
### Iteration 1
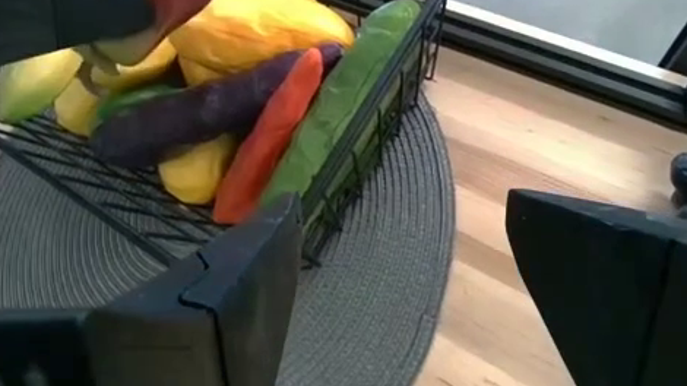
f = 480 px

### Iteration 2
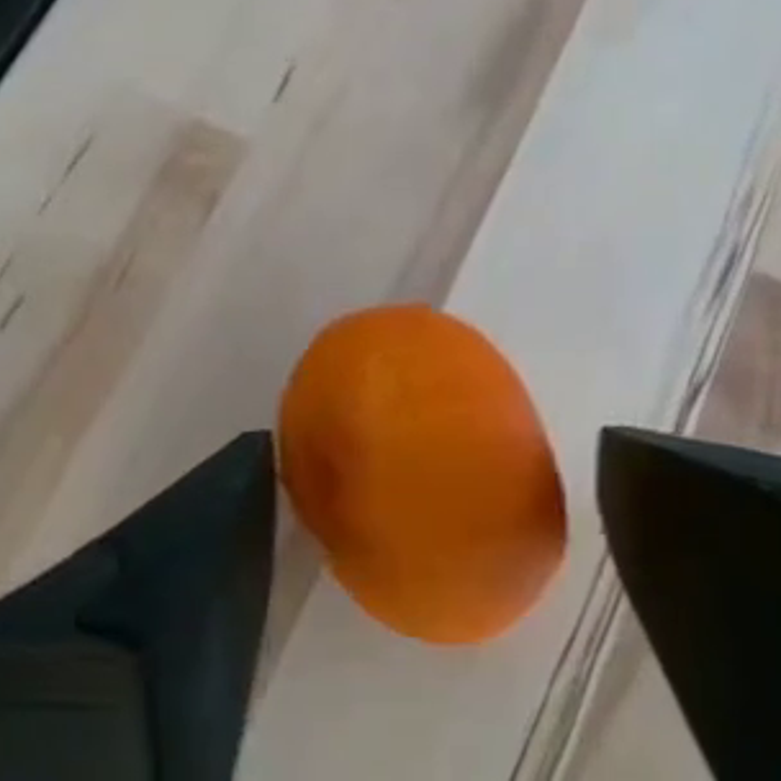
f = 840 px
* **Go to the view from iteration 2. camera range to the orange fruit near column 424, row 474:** 9.9 centimeters
